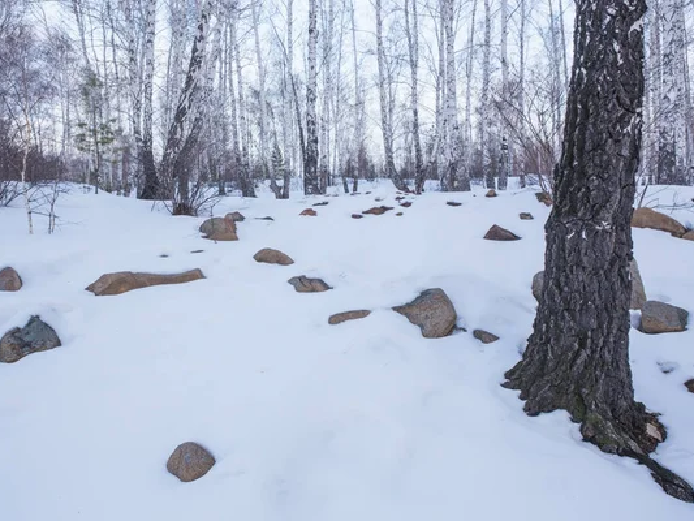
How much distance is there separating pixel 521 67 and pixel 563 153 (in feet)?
47.9

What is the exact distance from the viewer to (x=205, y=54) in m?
6.67

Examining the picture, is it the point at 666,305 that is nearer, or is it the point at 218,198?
the point at 666,305

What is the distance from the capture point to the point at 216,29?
750 cm

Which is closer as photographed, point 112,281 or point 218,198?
point 112,281

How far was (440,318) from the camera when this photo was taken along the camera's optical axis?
9.56 ft

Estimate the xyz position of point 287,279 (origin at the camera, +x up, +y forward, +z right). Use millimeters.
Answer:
(-165, 3613, -530)

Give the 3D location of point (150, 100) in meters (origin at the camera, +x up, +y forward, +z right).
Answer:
(3.19, 8.12, -3.93)

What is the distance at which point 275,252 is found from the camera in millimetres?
4037

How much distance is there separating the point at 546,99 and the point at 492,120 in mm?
8255

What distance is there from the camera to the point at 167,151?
6306 mm

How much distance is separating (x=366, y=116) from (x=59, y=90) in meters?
16.2

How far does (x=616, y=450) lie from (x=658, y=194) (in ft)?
15.1

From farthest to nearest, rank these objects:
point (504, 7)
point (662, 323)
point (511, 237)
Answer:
1. point (504, 7)
2. point (511, 237)
3. point (662, 323)

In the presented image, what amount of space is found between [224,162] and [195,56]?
7454 millimetres

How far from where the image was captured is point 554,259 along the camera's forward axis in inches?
84.0

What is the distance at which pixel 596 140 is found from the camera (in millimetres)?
1910

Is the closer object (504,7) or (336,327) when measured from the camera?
(336,327)

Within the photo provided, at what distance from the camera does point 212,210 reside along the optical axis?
252 inches

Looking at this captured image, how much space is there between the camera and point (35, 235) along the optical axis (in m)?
4.28

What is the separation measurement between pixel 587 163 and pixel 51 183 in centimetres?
689

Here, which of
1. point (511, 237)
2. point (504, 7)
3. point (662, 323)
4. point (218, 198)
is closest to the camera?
point (662, 323)

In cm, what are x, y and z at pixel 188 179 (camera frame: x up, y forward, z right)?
(120, 599, -234)
